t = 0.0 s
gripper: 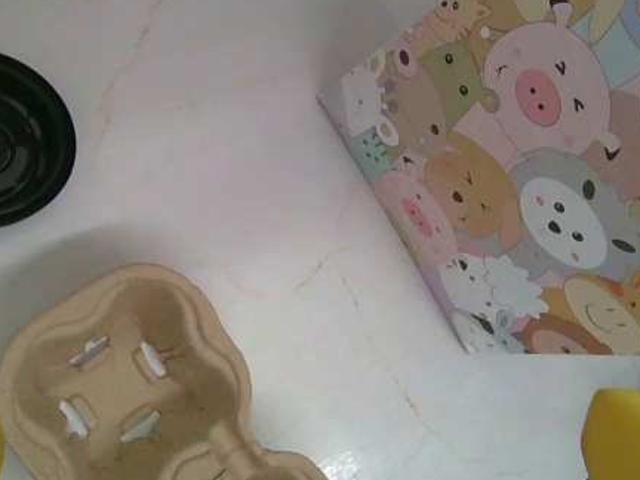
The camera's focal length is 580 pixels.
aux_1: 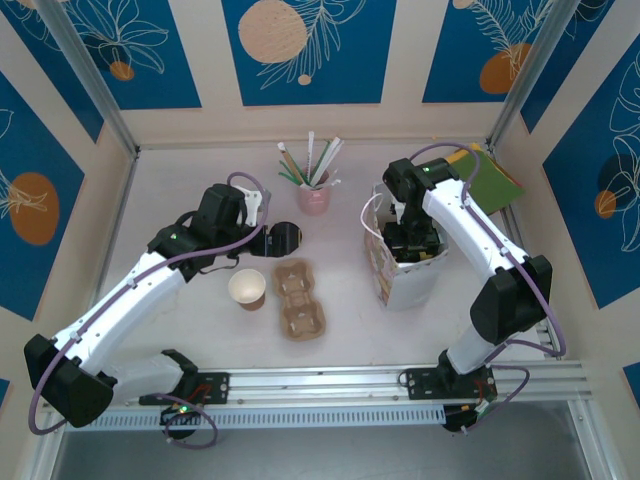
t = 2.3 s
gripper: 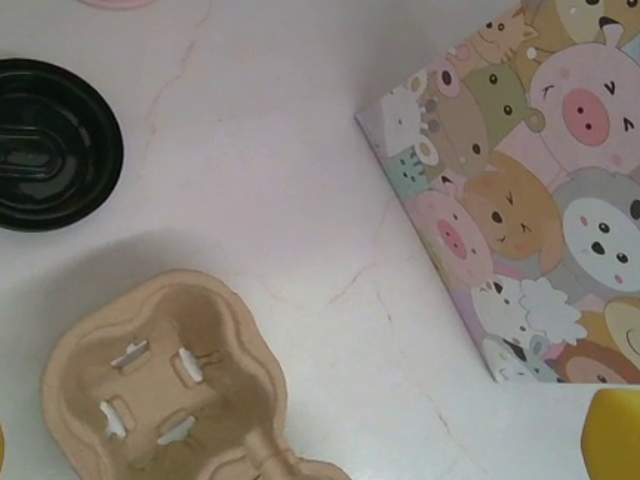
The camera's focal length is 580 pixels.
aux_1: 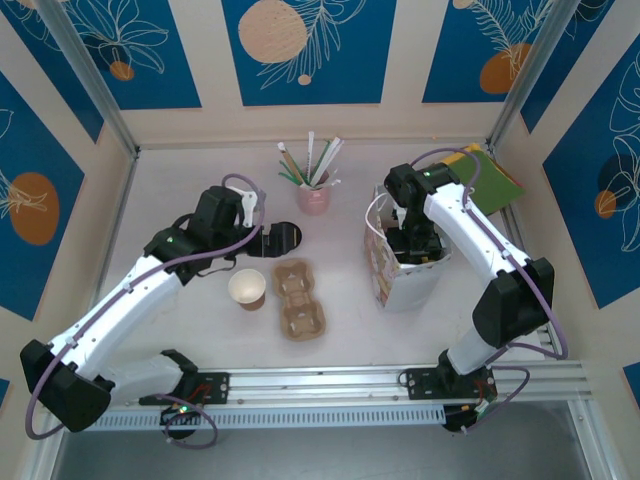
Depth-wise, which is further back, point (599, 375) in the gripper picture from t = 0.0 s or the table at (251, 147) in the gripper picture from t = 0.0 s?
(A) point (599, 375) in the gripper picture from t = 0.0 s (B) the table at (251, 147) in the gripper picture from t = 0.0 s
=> A
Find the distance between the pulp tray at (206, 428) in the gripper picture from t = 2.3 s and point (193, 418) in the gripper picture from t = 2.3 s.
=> 1.2cm
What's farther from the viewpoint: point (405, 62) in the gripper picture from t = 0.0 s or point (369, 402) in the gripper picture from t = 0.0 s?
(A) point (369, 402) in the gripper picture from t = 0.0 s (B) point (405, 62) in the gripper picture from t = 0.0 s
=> A
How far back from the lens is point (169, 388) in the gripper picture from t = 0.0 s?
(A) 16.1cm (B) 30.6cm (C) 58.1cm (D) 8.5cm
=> B
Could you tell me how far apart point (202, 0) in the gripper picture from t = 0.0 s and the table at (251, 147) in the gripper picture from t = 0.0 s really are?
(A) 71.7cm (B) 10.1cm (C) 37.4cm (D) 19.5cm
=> B
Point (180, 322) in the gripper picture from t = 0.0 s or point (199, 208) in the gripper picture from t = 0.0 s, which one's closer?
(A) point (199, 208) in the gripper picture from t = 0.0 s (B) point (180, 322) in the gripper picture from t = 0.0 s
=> B
